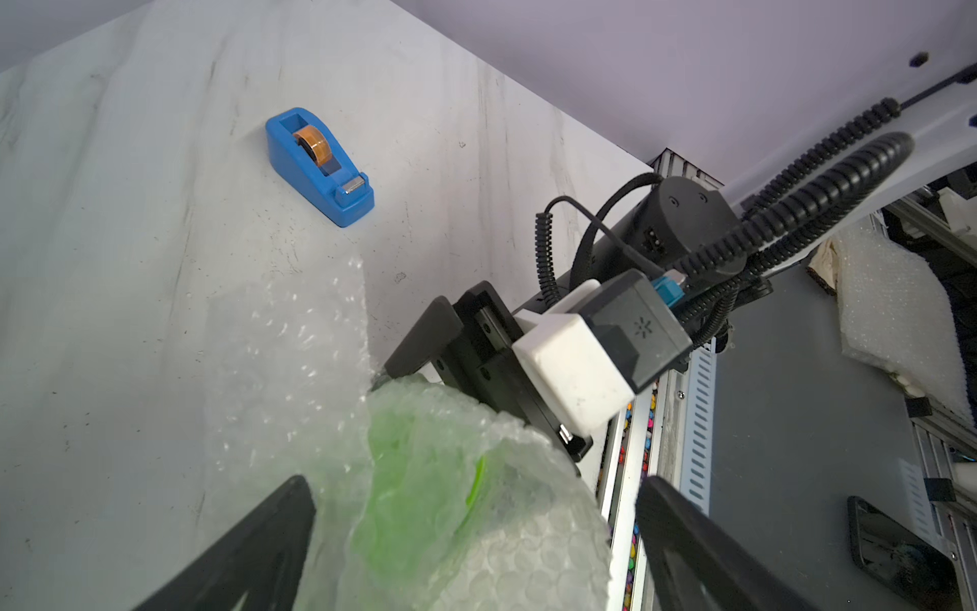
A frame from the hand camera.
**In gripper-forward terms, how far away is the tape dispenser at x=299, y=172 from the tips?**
31.0 centimetres

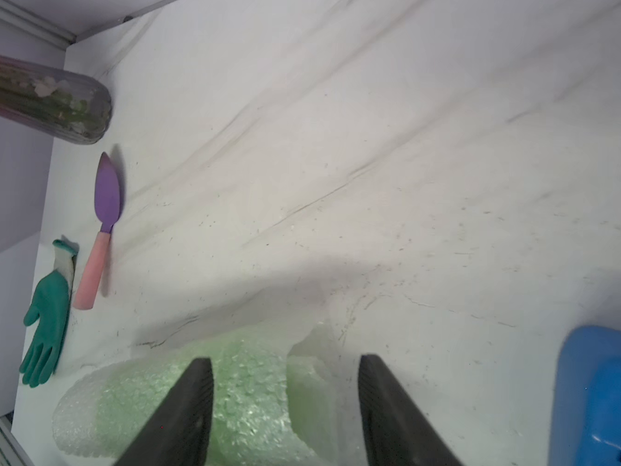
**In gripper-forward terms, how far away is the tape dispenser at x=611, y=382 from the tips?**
3.4 centimetres

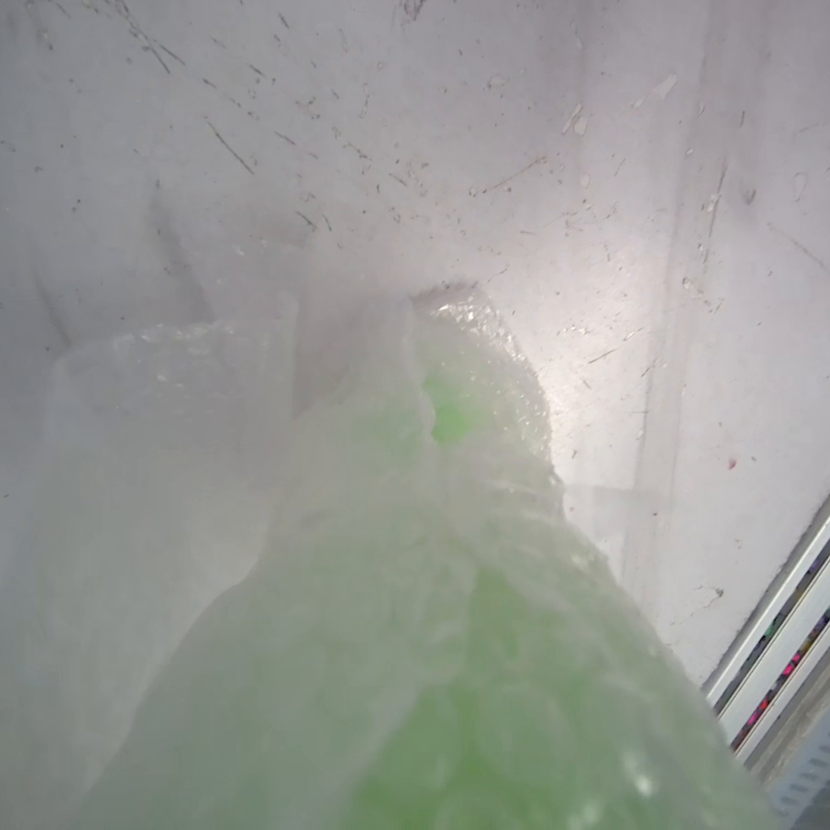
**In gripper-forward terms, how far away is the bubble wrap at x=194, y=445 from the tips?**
10.2 centimetres

